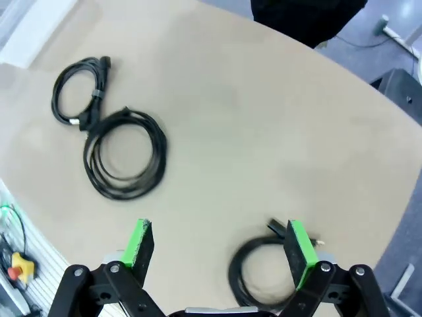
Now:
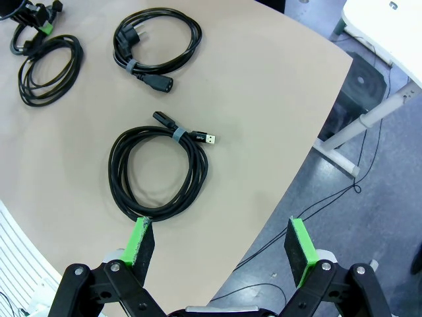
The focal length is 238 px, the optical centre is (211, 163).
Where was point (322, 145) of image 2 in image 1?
hidden
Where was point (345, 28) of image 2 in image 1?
[384, 29]
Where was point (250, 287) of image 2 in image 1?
hidden
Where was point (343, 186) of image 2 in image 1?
hidden
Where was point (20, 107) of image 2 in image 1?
[94, 196]
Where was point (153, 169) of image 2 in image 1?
[268, 271]
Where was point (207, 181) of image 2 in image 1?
hidden
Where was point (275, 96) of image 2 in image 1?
[371, 194]
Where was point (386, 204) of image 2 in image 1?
out of view
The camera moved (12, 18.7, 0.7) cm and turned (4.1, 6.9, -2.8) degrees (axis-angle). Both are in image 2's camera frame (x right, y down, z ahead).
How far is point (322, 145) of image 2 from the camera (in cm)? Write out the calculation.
In image 1: hidden, so can't triangulate
Estimated depth: about 117.0 cm
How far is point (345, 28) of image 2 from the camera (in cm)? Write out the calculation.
In image 1: (384, 29)
Lens distortion: too large to triangulate
Estimated depth: about 132.7 cm
